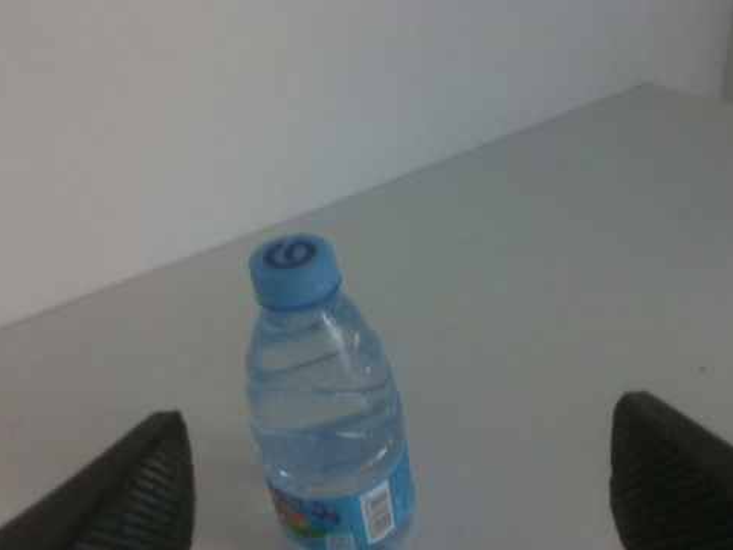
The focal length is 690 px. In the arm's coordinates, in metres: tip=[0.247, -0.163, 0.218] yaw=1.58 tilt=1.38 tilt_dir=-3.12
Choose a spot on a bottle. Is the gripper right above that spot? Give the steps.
Bottle: pixel (321, 391)
Spot straight below the gripper: below the picture
Gap right in the picture: about -0.032 m
Gap up in the picture: about 0.113 m
Picture right, in the arm's axes = (cos(yaw), sin(yaw)) = (cos(1.58), sin(1.58)) = (-0.009, 1.000)
Picture up, in the arm's axes = (-sin(yaw), cos(yaw)) = (-1.000, -0.009)
Move = gap right * picture right + gap up * picture up = -0.032 * (-0.009, 1.000) + 0.113 * (-1.000, -0.009) = (-0.113, -0.033) m
New position = tip + move = (0.247, -0.163) + (-0.113, -0.033) = (0.134, -0.196) m
Length of the move = sqrt((-0.113)^2 + (-0.033)^2) = 0.118 m
Lined up (within 0.02 m)? 0.118 >= 0.02, so no
